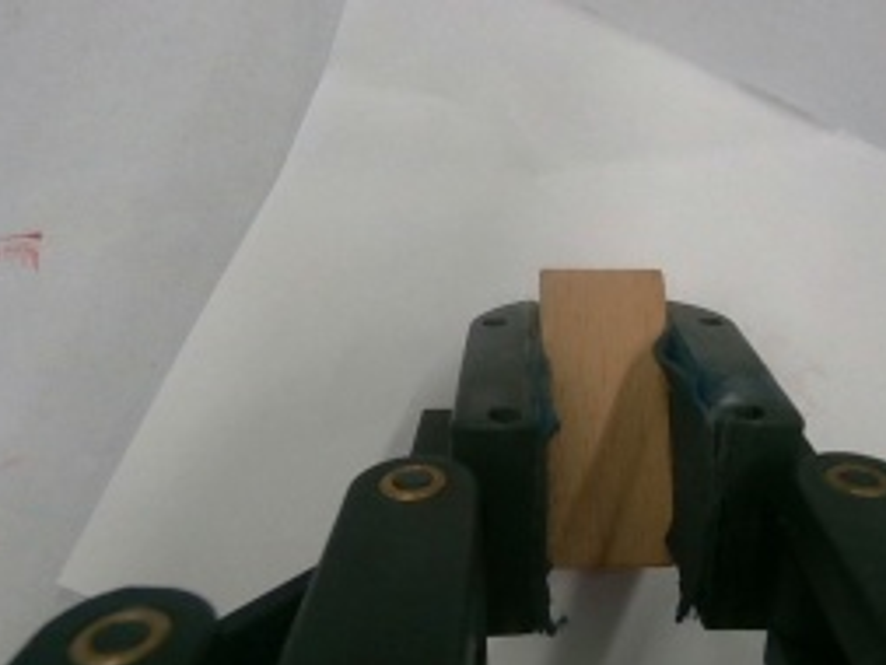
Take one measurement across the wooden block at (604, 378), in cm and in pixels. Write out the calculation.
Real size ~ 3.7 cm
Opposite edges: (602, 269), (610, 567)
Size in pixels = sqrt((610 - 602)**2 + (567 - 269)**2) = 298 px
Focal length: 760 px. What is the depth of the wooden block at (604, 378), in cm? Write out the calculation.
Distance from the camera = focal length * real size / size in pixels = 760 * 3.7 / 298 = 9.4 cm
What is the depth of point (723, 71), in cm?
12.1
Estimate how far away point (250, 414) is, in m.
0.108
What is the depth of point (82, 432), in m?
0.108
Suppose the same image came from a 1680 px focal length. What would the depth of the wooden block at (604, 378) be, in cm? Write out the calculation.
Distance from the camera = focal length * real size / size in pixels = 1680 * 3.7 / 298 = 20.9 cm
